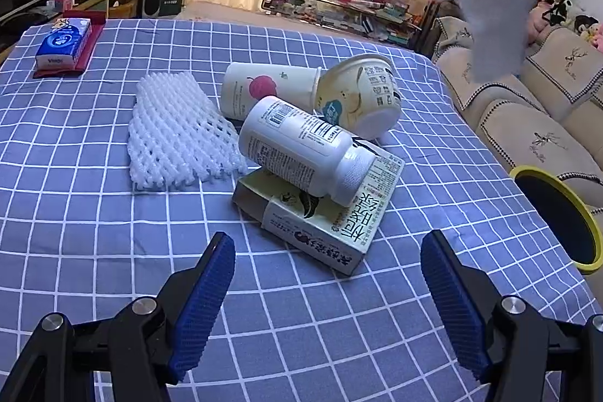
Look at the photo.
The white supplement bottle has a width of 44 millimeters.
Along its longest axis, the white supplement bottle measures 82 millimeters.
